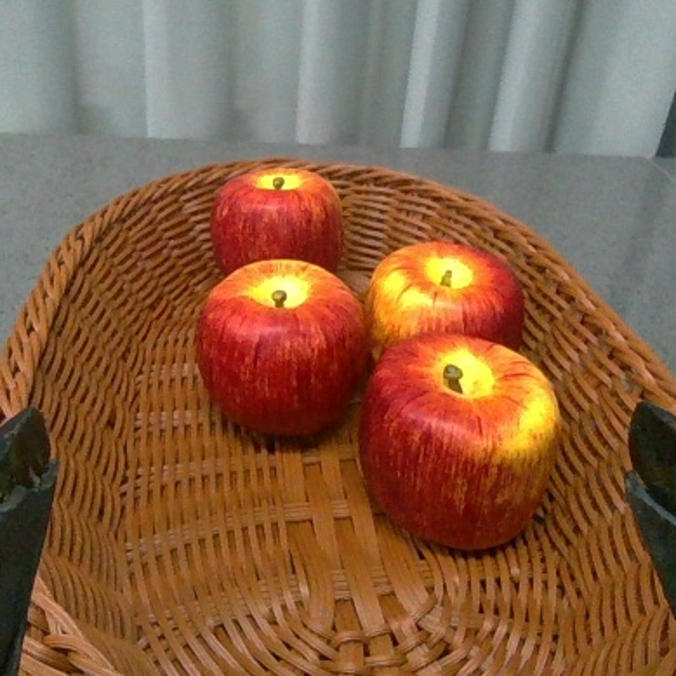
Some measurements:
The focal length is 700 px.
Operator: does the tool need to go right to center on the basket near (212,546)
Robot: No.
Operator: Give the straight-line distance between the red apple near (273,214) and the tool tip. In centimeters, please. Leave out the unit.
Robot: 24.2
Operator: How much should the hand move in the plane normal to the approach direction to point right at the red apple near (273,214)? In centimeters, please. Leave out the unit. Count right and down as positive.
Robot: (-0.4, 7.7)
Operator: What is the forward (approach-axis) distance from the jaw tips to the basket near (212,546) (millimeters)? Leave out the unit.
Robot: 85
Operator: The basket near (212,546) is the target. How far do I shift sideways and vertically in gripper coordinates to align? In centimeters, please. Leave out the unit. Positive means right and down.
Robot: (-2.7, 13.7)
